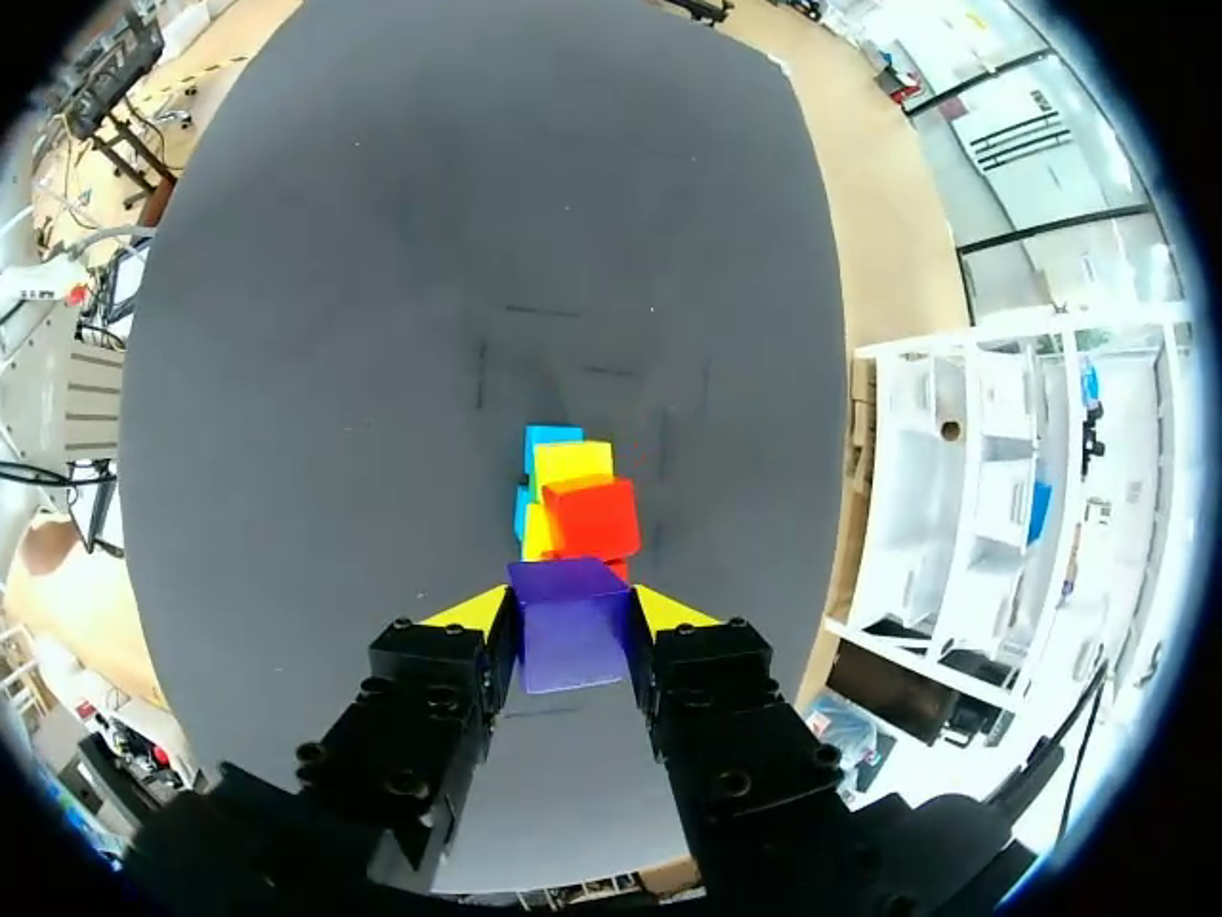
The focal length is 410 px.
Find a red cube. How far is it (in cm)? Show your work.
Position in the image: (592, 516)
Opposite edges: (553, 526), (636, 515)
Size in the image = √((636 − 553)² + (526 − 515)²) = 84 px
Real size ≈ 3.3 cm
Depth = focal length × real size / size in the image = 410 × 3.3 / 84 = 16.1 cm
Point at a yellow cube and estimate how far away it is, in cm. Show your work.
Position in the image: (558, 459)
Opposite edges: (534, 473), (611, 468)
Size in the image = √((611 − 534)² + (473 − 468)²) = 77 px
Real size ≈ 3.4 cm
Depth = focal length × real size / size in the image = 410 × 3.4 / 77 = 18.1 cm
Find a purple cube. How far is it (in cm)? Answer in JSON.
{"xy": [575, 602], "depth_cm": 9.5}
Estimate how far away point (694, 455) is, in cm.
29.3
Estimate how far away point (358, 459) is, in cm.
22.7
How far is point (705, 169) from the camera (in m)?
0.290
